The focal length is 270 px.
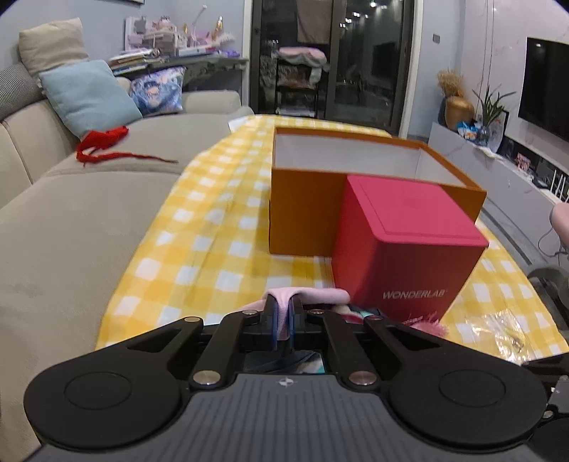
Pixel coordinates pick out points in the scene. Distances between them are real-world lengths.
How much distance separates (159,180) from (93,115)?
0.617m

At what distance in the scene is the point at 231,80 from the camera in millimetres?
2249

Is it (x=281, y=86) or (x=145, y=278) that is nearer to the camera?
(x=145, y=278)

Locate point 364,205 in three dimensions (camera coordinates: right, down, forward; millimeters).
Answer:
(66, -27, 218)

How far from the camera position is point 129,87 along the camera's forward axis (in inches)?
43.99

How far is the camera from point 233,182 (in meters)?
0.497

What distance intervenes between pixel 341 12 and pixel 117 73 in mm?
2148

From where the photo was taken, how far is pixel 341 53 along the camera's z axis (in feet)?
7.287

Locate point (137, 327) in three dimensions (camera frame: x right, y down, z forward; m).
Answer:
(-0.151, 0.092, 0.228)

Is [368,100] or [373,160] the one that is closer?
[373,160]

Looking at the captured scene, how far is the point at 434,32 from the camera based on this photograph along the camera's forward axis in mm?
1789

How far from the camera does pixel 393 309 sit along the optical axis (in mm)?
224

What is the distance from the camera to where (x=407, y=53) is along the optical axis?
81.73 inches

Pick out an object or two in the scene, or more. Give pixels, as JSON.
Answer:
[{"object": "pink cloth", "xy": [313, 296]}]

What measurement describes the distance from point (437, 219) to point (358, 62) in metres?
2.826

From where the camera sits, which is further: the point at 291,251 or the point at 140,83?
the point at 140,83

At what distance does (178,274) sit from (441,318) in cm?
30.2

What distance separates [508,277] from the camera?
12.34 inches
